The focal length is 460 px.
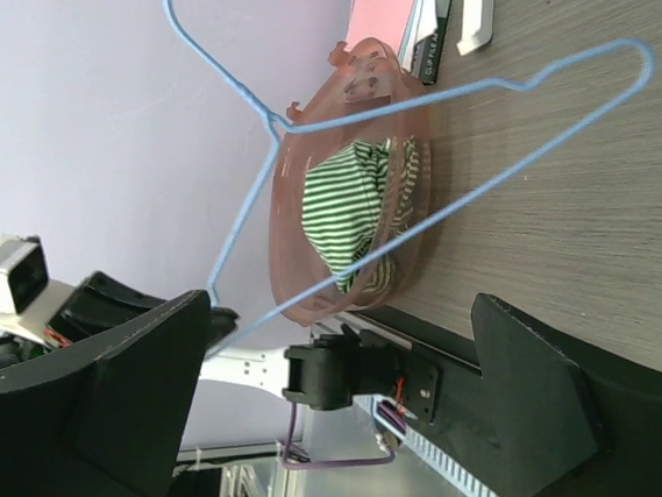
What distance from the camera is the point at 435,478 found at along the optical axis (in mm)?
517

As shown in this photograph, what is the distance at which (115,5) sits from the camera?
2.373 feet

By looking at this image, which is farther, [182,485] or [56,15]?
[182,485]

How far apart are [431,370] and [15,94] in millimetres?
705

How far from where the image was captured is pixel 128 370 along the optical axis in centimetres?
9.7

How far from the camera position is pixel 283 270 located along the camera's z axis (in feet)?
2.61

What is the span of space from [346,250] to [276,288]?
0.830ft

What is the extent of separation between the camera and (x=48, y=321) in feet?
1.11

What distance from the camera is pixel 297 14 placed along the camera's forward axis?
2.769ft

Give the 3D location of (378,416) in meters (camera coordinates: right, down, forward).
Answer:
(0.068, 0.238, 0.643)

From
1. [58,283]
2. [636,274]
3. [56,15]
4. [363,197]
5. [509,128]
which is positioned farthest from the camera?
[56,15]

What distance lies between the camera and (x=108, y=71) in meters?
0.73

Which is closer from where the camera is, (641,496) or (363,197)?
(641,496)

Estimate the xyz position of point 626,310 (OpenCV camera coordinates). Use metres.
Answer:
(0.225, 0.047, 0.336)

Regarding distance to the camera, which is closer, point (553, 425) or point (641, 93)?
point (553, 425)

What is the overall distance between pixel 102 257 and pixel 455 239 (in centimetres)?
56.0

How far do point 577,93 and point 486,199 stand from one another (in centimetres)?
13.6

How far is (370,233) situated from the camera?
54.6 cm

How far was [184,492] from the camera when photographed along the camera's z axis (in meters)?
1.36

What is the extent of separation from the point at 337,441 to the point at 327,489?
0.09 meters

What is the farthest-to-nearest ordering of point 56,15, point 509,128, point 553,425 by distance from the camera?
point 56,15, point 509,128, point 553,425

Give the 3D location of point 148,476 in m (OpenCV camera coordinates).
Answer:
(-0.043, 0.054, 0.108)

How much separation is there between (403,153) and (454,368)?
9.64 inches
